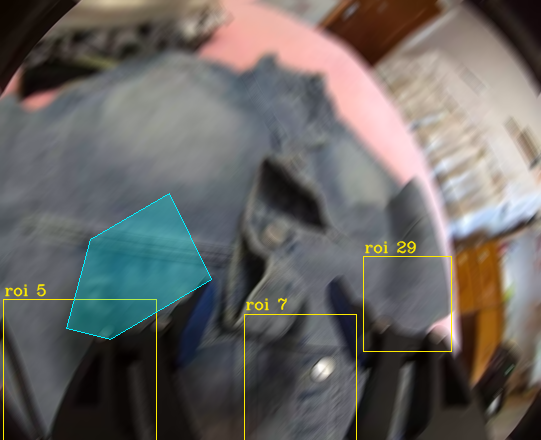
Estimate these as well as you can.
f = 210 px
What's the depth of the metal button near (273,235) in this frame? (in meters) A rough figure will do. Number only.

0.14

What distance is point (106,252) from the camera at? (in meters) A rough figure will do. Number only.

0.09

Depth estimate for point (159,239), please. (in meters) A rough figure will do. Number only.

0.10

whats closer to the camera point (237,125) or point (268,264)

point (268,264)

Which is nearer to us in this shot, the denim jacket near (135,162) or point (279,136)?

denim jacket near (135,162)

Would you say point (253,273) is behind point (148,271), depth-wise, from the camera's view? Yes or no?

Yes.

